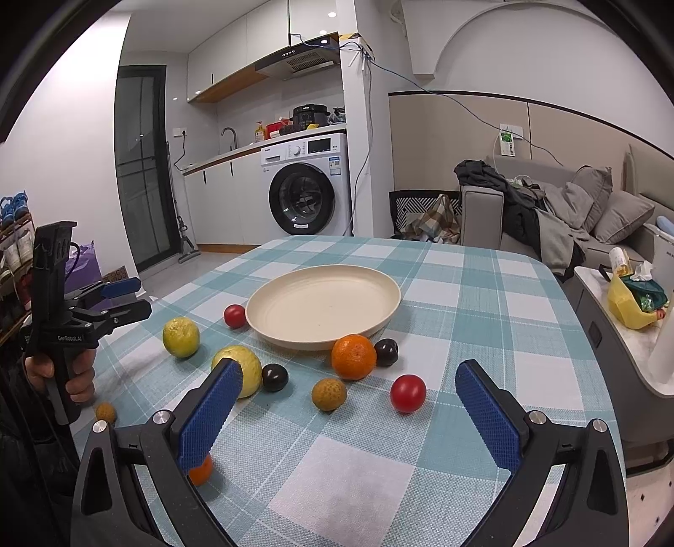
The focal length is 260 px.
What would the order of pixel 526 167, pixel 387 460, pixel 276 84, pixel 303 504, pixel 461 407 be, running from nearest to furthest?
pixel 303 504 → pixel 387 460 → pixel 461 407 → pixel 526 167 → pixel 276 84

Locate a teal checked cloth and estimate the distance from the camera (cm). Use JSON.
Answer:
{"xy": [463, 294], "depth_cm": 35.3}

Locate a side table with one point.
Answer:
(632, 336)

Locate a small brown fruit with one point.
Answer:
[105, 412]

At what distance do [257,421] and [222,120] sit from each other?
3.393m

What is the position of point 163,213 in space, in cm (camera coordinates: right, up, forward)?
(-199.1, 83.5, 215.1)

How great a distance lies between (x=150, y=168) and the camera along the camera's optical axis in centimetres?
183.3

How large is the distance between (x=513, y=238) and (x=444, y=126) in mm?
1393

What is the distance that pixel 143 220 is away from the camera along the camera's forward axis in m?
1.936

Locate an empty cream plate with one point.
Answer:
(391,294)

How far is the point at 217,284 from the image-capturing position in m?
0.471

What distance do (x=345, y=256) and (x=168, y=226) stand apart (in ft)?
8.757

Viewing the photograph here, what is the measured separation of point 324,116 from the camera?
1.846 meters

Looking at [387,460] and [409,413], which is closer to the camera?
[387,460]

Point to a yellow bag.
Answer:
[627,306]

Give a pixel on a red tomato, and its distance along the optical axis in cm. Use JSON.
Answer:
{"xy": [407, 393], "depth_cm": 17.9}

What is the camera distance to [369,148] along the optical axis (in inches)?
65.47

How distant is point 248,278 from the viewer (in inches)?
19.07

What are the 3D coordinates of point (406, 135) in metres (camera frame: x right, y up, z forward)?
(0.526, 1.428, 2.025)

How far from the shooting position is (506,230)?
1156 mm

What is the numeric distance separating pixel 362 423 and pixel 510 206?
1.335 metres

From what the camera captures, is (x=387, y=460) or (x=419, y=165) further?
(x=419, y=165)

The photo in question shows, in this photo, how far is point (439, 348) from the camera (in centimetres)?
25.4
